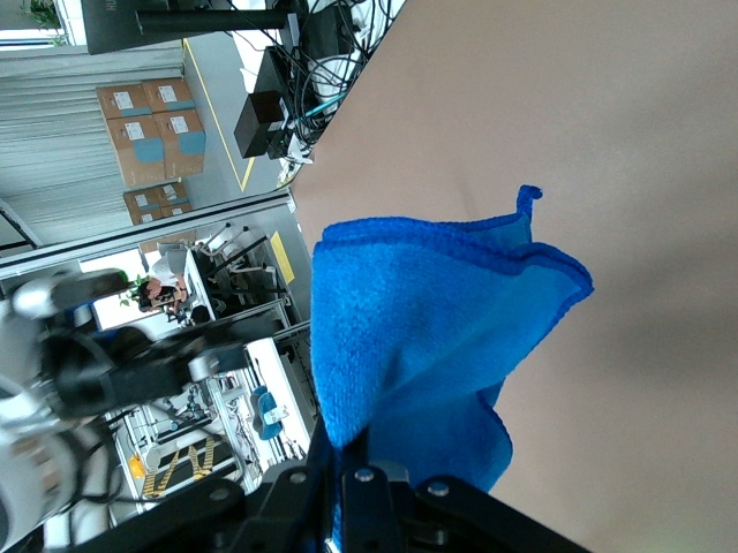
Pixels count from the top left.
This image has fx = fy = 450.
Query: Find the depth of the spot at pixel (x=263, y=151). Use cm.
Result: 122.1 cm, roughly.
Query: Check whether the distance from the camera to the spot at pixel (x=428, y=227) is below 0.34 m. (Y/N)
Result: Y
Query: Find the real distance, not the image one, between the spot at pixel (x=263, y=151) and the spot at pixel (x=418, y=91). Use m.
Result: Close to 0.633 m.
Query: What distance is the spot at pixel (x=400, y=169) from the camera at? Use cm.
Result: I'd say 81.4 cm.
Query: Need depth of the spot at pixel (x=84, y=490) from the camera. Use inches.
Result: About 14.7 in.
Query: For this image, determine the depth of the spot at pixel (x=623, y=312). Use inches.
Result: 20.5 in.
